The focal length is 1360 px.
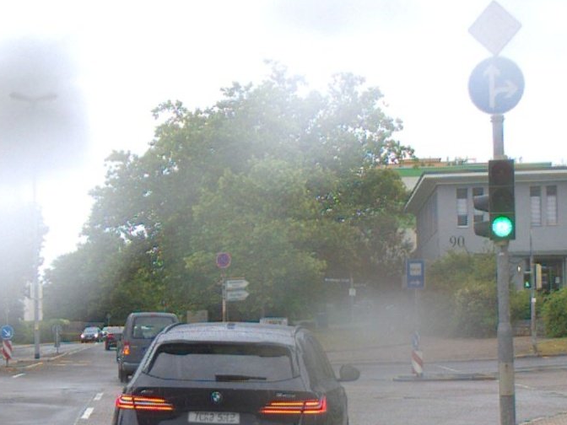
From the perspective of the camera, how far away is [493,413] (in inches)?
904

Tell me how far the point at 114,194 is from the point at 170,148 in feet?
13.4

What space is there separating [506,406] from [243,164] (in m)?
50.8

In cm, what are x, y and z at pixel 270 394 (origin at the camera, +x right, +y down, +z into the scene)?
(-9, 128, 998)

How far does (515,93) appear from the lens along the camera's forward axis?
48.2 feet

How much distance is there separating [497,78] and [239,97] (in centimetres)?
6326

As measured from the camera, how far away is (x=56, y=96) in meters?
56.0

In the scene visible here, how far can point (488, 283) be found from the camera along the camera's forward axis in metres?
63.3

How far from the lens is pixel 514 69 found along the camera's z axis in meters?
14.7

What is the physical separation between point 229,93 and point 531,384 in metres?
47.8

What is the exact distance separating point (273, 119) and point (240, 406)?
67790 mm

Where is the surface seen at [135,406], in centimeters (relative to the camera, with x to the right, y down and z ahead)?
(-110, 137, 1002)

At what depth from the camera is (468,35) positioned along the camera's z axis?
580 inches

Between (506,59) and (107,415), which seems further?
(506,59)

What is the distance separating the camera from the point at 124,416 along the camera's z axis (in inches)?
396

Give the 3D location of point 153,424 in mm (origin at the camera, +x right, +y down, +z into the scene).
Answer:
(-964, 1505, 10047)

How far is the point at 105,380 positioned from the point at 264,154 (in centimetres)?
6463

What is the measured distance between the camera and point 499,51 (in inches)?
582

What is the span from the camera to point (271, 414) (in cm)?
994
